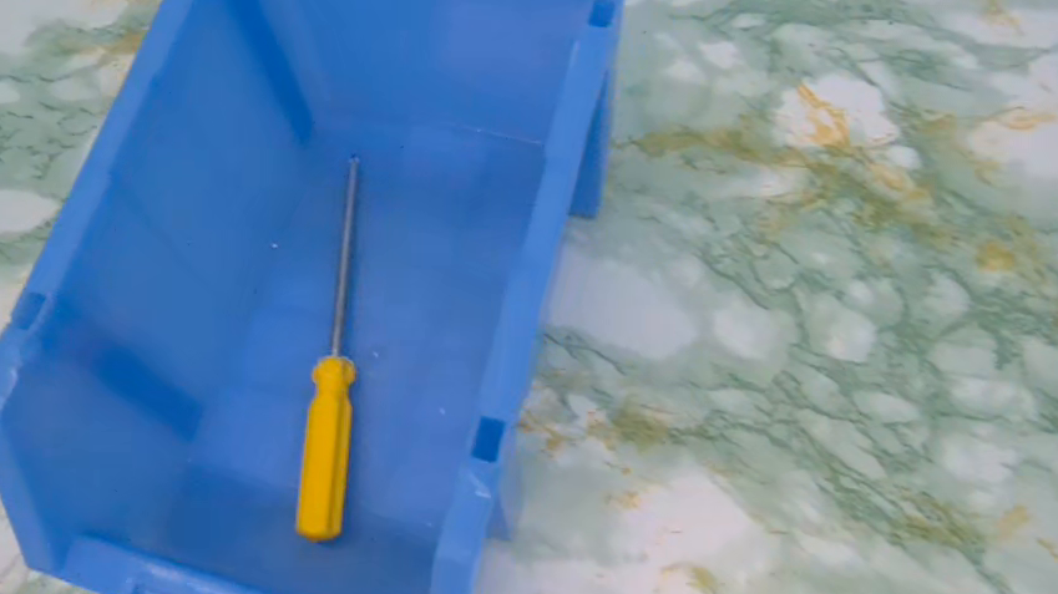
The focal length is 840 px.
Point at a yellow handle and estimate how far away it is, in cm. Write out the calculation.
Position in the image: (332, 375)
Endpoints: (316, 541), (336, 356)
Size in pixels = sqrt((336 - 316)^2 + (541 - 356)^2) = 186 px
Real size ≈ 6.9 cm
Depth = focal length * real size / size in pixels = 840 * 6.9 / 186 = 31.2 cm
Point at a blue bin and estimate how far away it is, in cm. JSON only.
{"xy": [381, 23], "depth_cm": 33.3}
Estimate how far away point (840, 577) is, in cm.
31.0
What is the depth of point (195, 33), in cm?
29.4
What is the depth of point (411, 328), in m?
0.352
